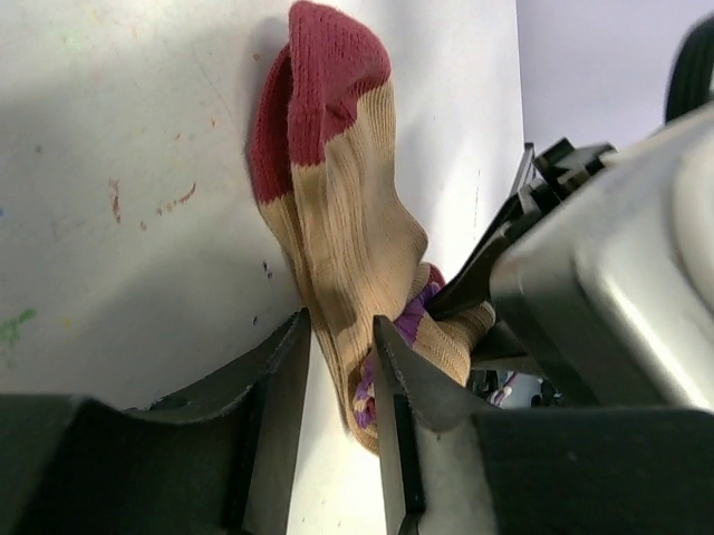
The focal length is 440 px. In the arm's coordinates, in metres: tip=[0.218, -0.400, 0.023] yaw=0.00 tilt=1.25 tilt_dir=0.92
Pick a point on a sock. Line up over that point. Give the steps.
Sock: at (353, 242)
Going straight down, the gripper lands at: (330, 321)
Error right in the image ~ 0.005 m
Error up in the image ~ 0.027 m
Image right, in the arm's axes = (cos(yaw), sin(yaw)) = (cos(0.00), sin(0.00)) = (1.000, 0.000)
Image up, in the arm's axes = (-sin(yaw), cos(yaw)) = (0.000, 1.000)
Move = error right * image right + error up * image up = 0.005 * (1.000, 0.000) + 0.027 * (0.000, 1.000) = (0.005, 0.027) m
Goal = tip + move = (0.218, -0.400) + (0.005, 0.027) = (0.223, -0.373) m
Distance to move = sqrt(0.005**2 + 0.027**2) = 0.027 m
Lined up before moving (within 0.02 m)? 0.027 >= 0.02, so no
